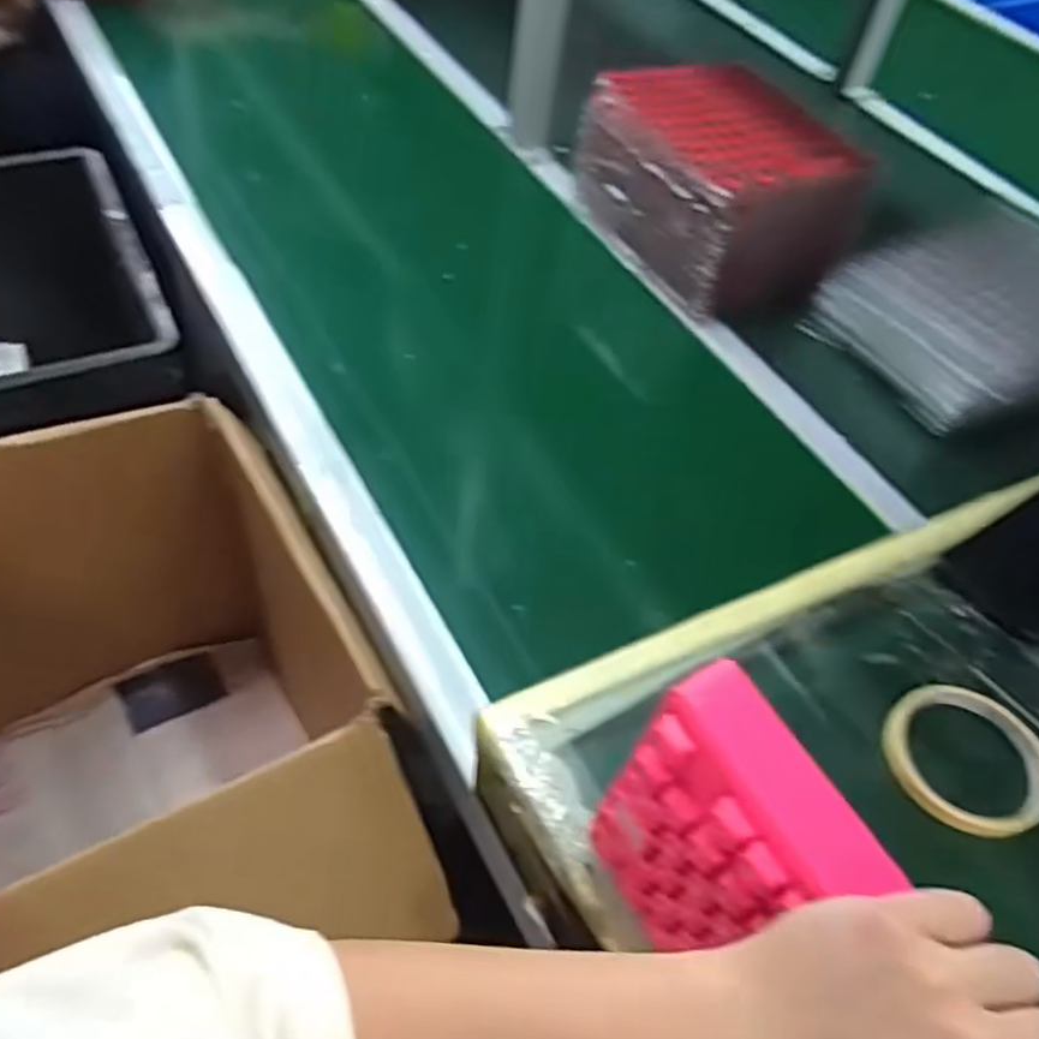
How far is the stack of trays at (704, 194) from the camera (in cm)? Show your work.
Edges: (574, 179), (873, 179)
True span: about 32.2 cm
Apparent span = 873 - 574 = 299 px
Focal length: about 830 px
Distance = focal length * true span / apparent span = 830 * 32.2 / 299 = 89.4 cm
